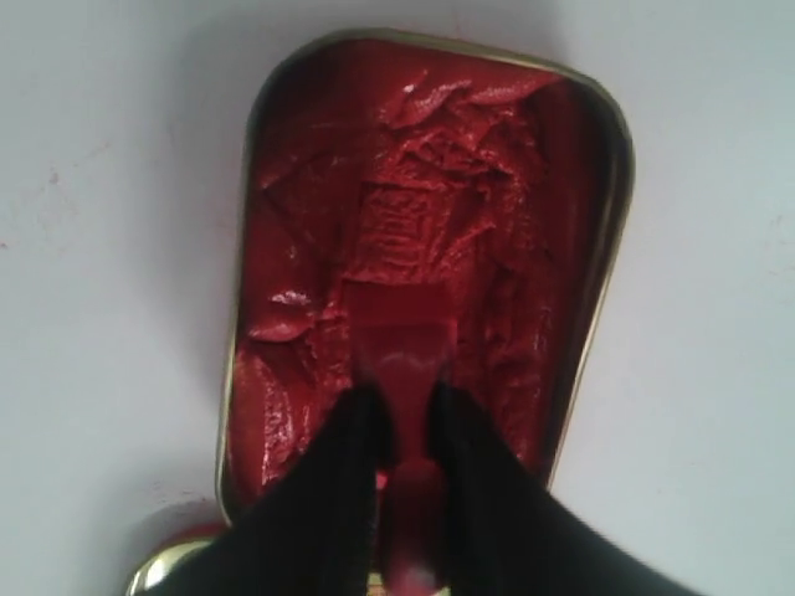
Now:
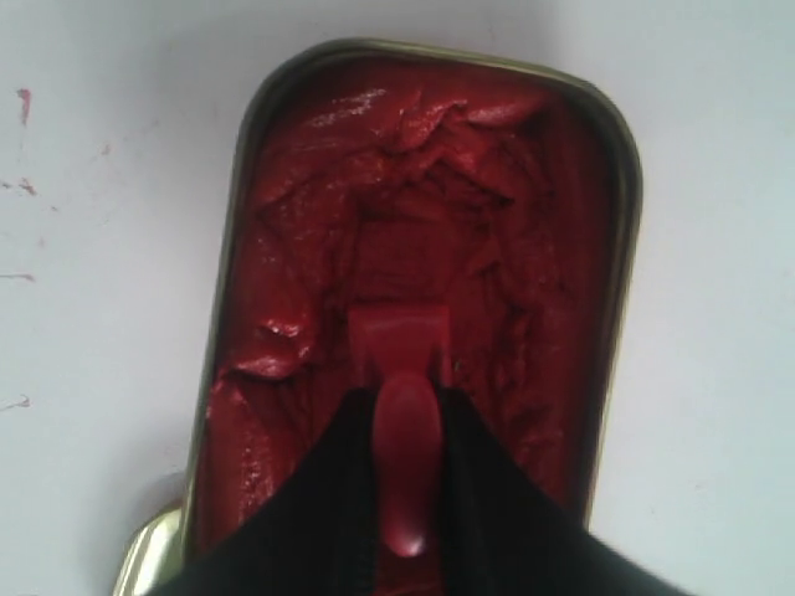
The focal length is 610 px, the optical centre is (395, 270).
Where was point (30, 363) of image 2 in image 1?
out of view
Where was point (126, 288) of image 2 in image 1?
[96, 314]
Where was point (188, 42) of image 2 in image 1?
[144, 36]
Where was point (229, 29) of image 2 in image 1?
[190, 18]
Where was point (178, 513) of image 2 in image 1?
[175, 549]
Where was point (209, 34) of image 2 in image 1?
[168, 25]
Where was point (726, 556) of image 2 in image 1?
[743, 527]
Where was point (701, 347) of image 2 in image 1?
[711, 320]
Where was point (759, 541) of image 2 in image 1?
[775, 508]
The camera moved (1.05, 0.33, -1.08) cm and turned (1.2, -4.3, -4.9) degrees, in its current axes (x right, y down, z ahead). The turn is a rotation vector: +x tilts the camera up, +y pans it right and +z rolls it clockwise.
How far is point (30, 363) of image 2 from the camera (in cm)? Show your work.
In image 1: out of view, so can't triangulate
Depth by eye ~ 17.9 cm
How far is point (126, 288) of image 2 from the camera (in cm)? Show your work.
In image 1: (96, 314)
Lens distortion: small
Corrected for the turn = (96, 314) rotated by (-1.2, 4.3, 4.9) degrees = (147, 302)
Parallax in x = 147 - 126 = 21 px
Pixels from centre = 147 - 395 = -248 px
Depth = (focal length * move right - pixels from centre * move ahead) / parallax = (610 * 1.05 - (-248) * (-1.08)) / 21 = (640.5 - 267.84) / 21 = 372.66 / 21 = 17.7 cm
